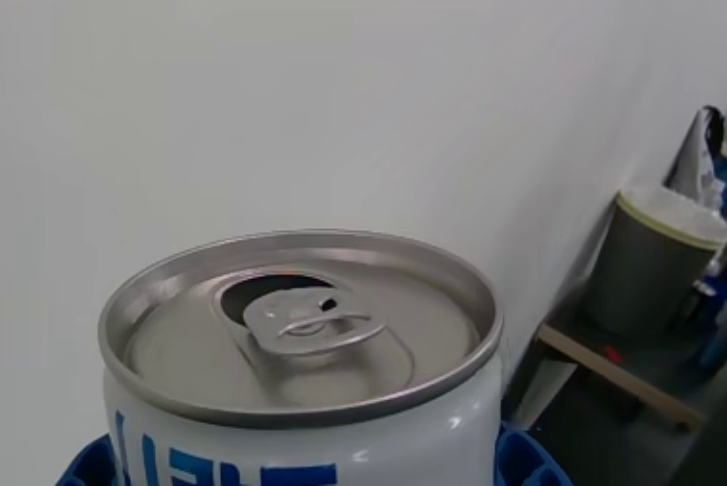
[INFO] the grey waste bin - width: 0.17 meters
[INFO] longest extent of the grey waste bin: 0.28 meters
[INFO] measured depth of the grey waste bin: 1.36 meters
